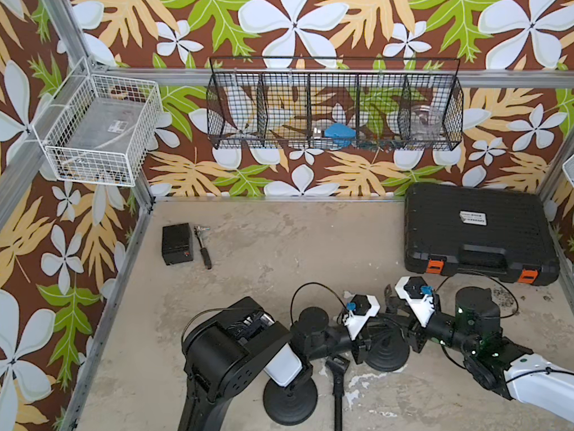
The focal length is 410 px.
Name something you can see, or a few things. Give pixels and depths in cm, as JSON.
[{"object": "black plastic tool case", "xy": [472, 227], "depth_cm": 107.6}, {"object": "small black box", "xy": [176, 244], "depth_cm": 107.7}, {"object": "small ratchet screwdriver", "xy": [198, 230], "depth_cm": 113.5}]
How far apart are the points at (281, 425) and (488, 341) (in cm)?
44.4
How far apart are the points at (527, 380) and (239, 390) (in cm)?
40.3
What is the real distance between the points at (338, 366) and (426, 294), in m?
0.284
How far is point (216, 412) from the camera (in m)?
0.588
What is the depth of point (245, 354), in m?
0.548
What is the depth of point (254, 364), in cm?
53.7
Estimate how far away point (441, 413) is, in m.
0.852
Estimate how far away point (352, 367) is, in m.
0.909
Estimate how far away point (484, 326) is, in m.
0.647
